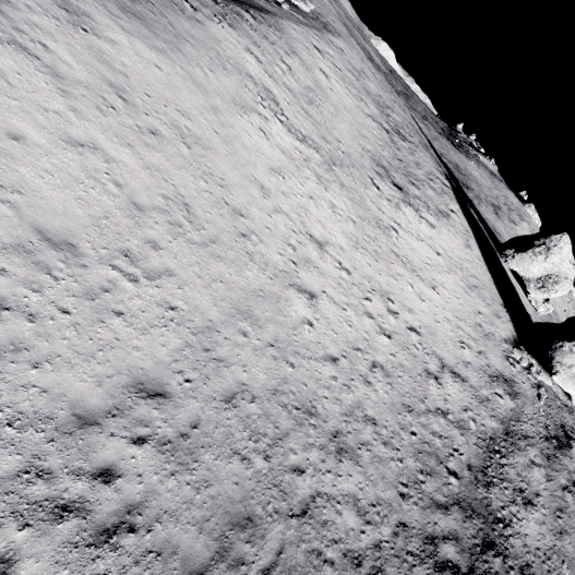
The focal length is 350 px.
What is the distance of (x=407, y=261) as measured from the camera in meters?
22.6

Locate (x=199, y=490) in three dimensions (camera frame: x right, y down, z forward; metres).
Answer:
(-2.13, 4.87, 8.73)

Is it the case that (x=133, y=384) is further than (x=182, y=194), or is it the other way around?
(x=182, y=194)

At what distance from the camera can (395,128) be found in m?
32.2

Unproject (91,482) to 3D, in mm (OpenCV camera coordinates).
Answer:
(-3888, 3849, 7202)

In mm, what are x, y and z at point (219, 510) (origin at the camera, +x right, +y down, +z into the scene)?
(-1656, 5448, 8914)

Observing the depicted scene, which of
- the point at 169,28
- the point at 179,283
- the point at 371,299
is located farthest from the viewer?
the point at 371,299

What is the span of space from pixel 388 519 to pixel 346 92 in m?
26.9

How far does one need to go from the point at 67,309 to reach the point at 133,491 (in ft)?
13.8

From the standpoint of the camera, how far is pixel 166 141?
467 inches

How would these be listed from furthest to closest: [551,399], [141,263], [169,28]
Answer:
[551,399] > [169,28] > [141,263]

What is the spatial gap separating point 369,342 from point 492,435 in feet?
33.7

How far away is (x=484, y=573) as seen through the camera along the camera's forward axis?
1487 centimetres

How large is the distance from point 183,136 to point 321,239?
7736 mm

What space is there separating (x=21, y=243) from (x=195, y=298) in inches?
178

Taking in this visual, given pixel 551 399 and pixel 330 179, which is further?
pixel 551 399

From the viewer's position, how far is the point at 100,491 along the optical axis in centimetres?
726

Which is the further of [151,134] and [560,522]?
[560,522]

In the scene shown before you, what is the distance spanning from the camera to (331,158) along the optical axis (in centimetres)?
2048

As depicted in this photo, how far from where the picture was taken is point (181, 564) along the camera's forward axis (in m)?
7.83

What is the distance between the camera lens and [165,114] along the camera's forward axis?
12240mm

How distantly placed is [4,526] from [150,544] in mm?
2708

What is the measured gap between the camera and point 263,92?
17594 mm
